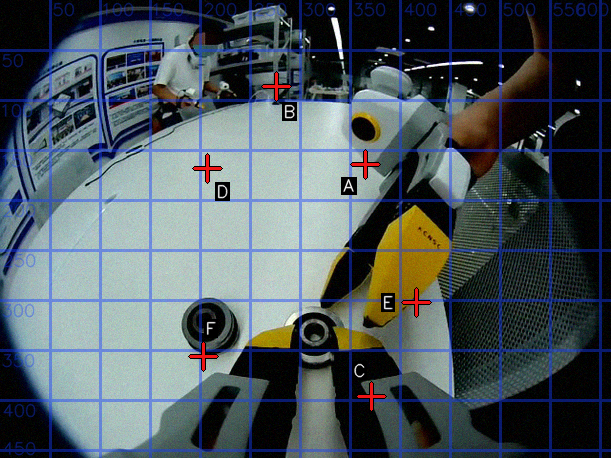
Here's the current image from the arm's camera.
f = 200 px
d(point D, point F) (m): 0.350
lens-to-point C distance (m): 0.048
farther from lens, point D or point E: point D
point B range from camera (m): 1.856
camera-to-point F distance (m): 0.116
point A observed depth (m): 0.371
